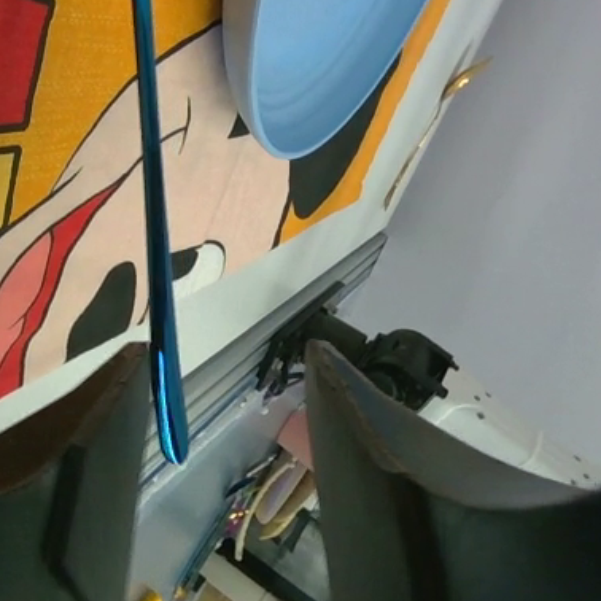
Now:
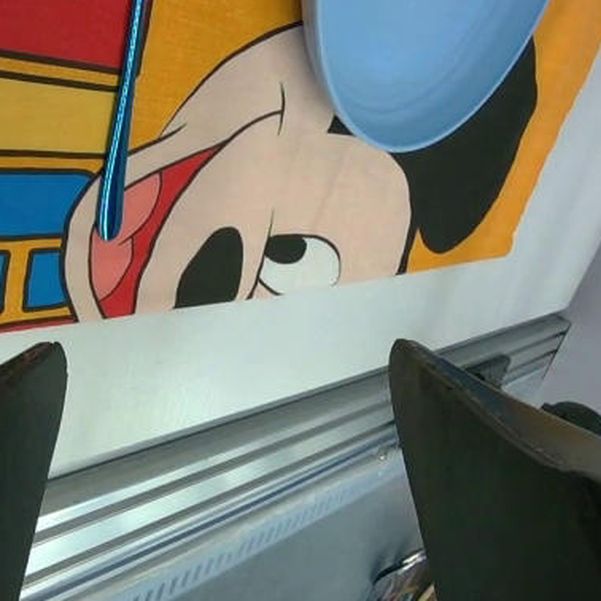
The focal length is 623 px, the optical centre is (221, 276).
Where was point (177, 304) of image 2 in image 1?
[68, 357]
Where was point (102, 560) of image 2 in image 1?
out of view
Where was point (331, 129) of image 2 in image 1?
[232, 133]
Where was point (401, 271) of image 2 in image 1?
[274, 244]
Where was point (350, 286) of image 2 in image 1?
[231, 274]
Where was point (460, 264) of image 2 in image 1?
[320, 221]
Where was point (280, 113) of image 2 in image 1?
[184, 129]
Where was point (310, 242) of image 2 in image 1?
[201, 249]
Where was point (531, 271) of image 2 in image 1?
[369, 206]
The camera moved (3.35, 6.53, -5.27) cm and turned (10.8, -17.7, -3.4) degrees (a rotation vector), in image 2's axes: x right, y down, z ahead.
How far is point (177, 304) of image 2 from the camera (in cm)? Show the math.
Same point in image 1: (68, 357)
Lens distortion: small
Corrected for the turn = (68, 357) rotated by (-10.8, 17.7, 3.4) degrees = (254, 474)
Shift in y = 474 - 304 = 170 px
Pixels from centre = 474 - 276 = 198 px
Depth = (focal length × move down - pixels from centre × move ahead) / shift = (623 × 6.53 - 198 × (-5.27)) / 170 = (4068.19 - (-1043.46)) / 170 = 5111.65 / 170 = 30.1 cm
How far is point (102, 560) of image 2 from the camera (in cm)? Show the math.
Same point in image 1: out of view, so can't triangulate
Depth by eye ≈ 36.1 cm
